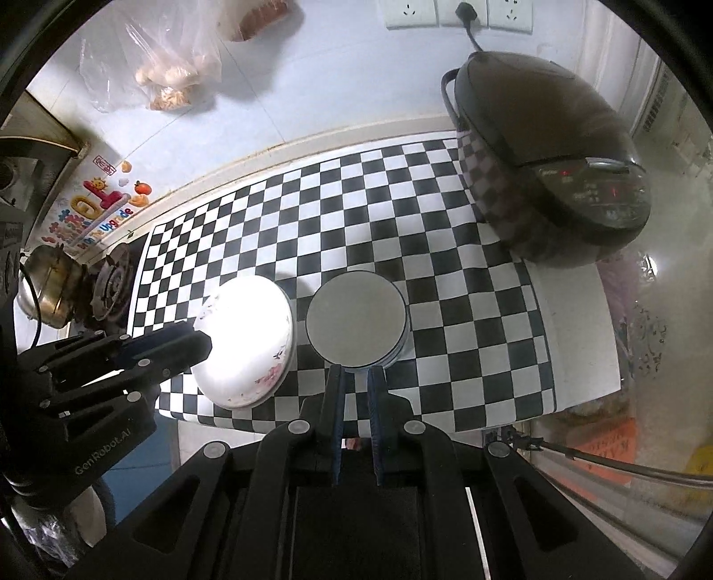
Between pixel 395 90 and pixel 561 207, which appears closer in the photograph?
pixel 561 207

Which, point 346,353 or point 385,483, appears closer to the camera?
point 385,483

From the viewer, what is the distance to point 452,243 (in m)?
0.40

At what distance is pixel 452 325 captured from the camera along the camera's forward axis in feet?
1.20

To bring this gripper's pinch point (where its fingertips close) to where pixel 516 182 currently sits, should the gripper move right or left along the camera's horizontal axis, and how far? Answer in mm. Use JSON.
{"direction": "right", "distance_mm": 158}

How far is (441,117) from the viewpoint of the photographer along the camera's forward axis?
1.479 feet

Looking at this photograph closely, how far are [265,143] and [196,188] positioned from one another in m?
0.24

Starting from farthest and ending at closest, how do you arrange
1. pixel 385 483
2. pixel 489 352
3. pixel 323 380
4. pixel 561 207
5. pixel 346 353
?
pixel 323 380
pixel 489 352
pixel 346 353
pixel 561 207
pixel 385 483

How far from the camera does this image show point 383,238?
434 millimetres

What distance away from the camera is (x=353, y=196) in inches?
18.78

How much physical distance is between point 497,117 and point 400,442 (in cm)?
30.1

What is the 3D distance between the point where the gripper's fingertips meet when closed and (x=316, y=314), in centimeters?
18.8

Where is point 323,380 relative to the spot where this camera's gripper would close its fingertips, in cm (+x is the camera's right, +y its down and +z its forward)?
(-4.7, 7.8, 25.6)

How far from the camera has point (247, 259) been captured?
0.49 meters

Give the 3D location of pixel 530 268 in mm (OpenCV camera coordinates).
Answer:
(266, -50, 356)

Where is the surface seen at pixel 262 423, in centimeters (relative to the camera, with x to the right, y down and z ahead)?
(-14.4, 19.0, 38.4)

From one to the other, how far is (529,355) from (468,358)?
0.09 metres

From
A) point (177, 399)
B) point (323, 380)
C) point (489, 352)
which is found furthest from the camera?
point (177, 399)

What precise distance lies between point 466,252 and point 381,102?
13.19 inches

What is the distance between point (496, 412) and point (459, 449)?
0.31 metres

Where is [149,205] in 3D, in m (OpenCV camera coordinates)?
(-0.620, -0.290, 0.625)

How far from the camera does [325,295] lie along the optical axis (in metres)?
0.32

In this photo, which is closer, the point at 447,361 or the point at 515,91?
the point at 515,91

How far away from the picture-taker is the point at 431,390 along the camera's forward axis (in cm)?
34.4

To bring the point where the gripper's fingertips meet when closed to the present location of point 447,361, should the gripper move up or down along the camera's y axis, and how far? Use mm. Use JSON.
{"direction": "down", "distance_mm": 44}

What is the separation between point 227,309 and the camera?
1.412 feet

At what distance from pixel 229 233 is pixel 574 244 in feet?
1.95
